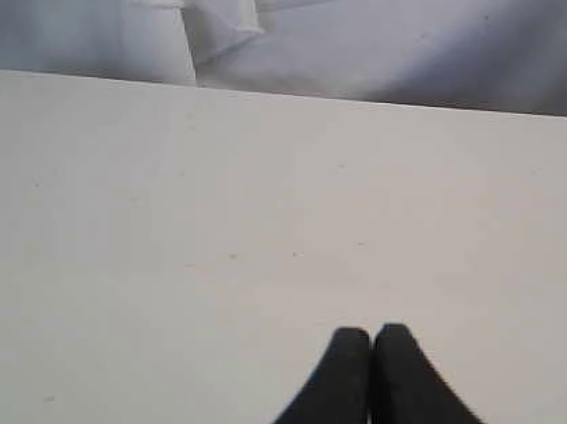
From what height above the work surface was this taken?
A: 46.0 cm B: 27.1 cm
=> B: 27.1 cm
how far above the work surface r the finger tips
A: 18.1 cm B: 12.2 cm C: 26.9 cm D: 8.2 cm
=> A: 18.1 cm
